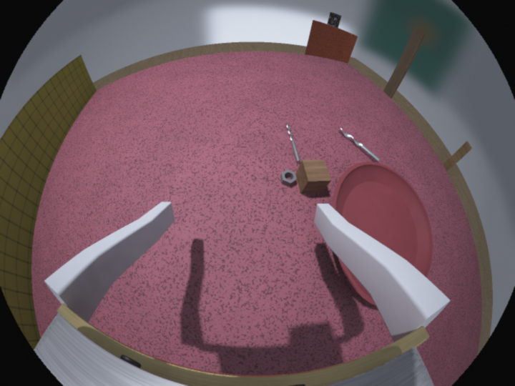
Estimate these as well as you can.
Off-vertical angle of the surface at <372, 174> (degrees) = 52 deg
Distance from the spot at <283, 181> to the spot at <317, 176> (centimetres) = 3.9 centimetres
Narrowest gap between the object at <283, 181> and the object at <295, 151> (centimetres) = 2.1 centimetres
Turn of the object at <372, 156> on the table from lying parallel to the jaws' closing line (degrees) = 44 deg
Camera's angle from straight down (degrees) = 28 deg
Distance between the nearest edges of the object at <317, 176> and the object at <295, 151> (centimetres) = 1.6 centimetres
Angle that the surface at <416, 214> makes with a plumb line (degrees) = 52 deg
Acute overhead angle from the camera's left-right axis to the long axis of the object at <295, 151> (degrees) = 85 deg
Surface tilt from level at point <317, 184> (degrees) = 89 deg
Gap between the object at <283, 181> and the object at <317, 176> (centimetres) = 0.4 centimetres
